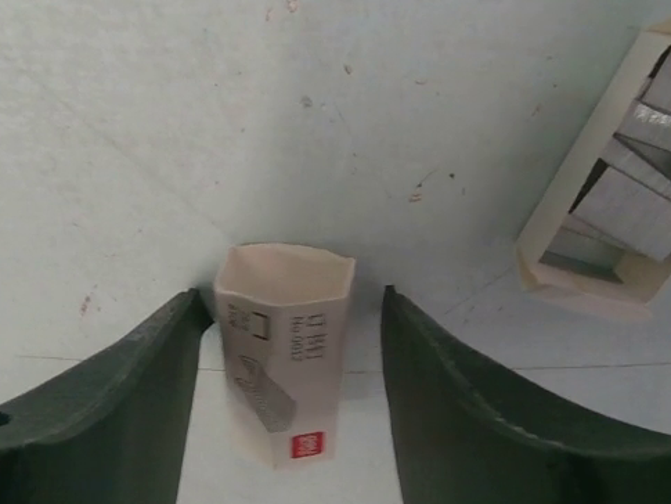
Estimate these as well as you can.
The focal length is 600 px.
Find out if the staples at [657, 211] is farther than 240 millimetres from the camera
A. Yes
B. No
B
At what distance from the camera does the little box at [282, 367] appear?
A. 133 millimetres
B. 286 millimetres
A
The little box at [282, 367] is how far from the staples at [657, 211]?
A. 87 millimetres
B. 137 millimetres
A
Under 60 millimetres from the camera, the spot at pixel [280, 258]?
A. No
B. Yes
A
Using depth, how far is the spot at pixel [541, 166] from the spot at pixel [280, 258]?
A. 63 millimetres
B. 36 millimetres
A
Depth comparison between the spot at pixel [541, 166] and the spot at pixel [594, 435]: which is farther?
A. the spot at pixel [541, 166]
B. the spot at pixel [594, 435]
A
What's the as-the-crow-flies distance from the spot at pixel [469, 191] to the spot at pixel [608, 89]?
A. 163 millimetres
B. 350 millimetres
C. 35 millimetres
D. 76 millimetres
C
